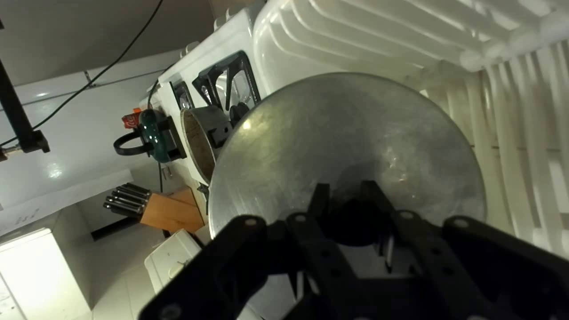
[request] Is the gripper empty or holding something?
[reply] Holding something
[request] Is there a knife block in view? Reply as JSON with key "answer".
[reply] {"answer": "yes"}
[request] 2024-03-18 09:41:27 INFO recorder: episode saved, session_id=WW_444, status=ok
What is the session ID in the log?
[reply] The session ID is WW_444.
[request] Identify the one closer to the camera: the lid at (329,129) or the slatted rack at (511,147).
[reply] The lid.
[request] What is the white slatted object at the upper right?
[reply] It is a white rack that looks like a dish rack.
